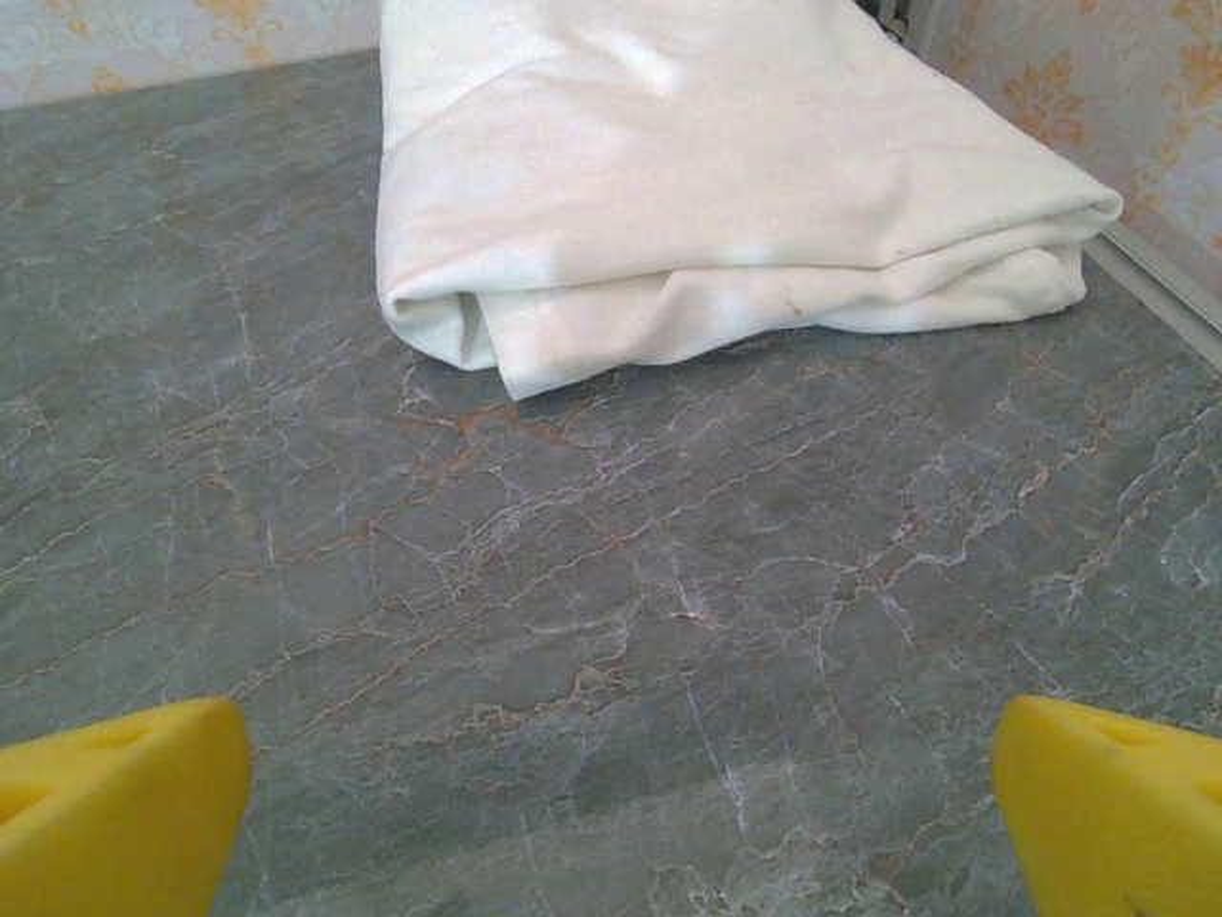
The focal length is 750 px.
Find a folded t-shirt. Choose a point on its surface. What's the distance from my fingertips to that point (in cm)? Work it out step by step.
Where the fingertips would meet: at (621, 733), depth: about 9.3 cm
Folded t-shirt: at (707, 182), depth: about 23.2 cm
Forward = object depth - fingertip depth = 23.2 - 9.3 = 13.9 cm
Right of the fingertips: about 2.7 cm
Down from the fingertips: about -11.9 cm
Straight-line distance = sqrt(forward^2 + right^2 + down^2) = sqrt(13.9^2 + 2.7^2 + (-11.9)^2) = 18.5 cm
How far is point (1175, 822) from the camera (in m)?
0.065
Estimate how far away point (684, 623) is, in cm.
16.9
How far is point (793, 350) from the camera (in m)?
0.222
